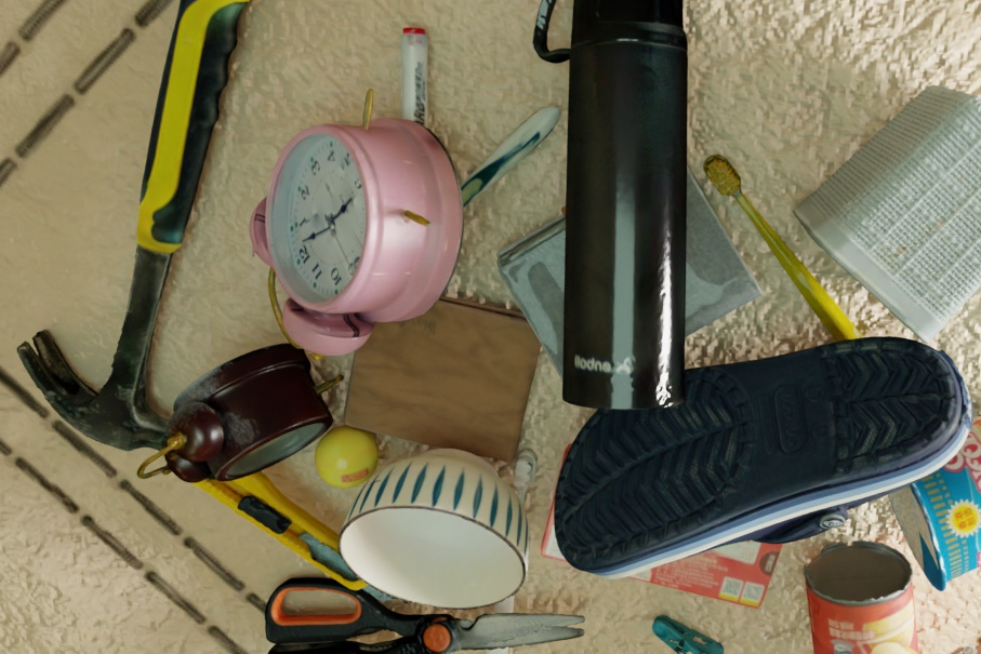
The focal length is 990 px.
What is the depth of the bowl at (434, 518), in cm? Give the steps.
Edges: (339, 534), (528, 533)
Real size: about 11.9 cm
Size in the image = sqrt((528 - 339)^2 + (534 - 533)^2) = 189 px
Depth = focal length * real size / size in the image = 990 * 11.9 / 189 = 62.3 cm
